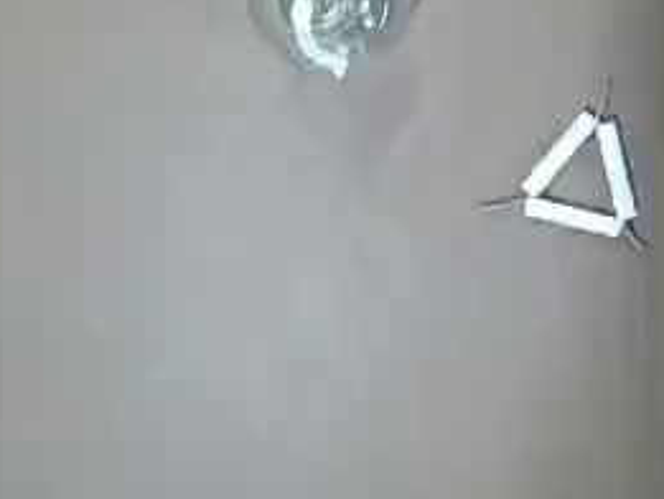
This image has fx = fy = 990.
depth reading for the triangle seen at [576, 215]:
55.5 cm.
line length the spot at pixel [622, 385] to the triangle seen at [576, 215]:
10.8 cm.
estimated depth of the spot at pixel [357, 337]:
59.6 cm.
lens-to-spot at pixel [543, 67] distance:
53.8 cm.
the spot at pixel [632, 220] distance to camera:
55.0 cm.
